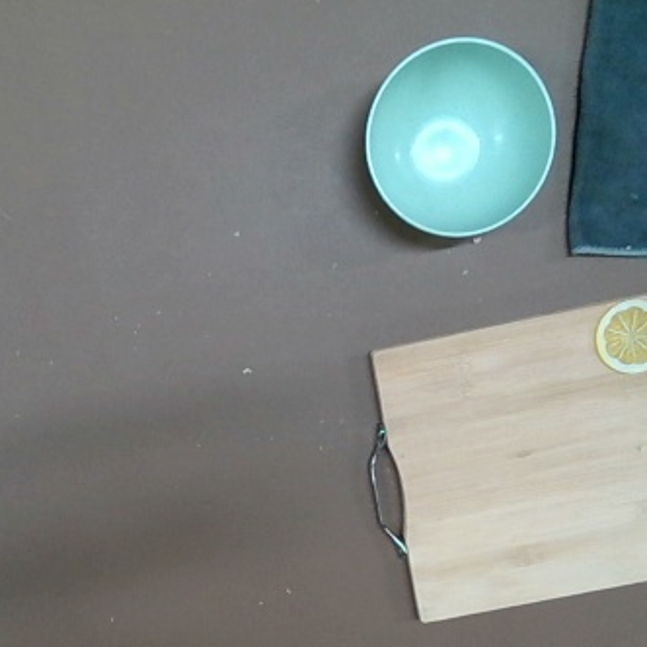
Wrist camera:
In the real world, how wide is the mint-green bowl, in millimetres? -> 132mm
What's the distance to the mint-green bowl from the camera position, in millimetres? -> 562mm
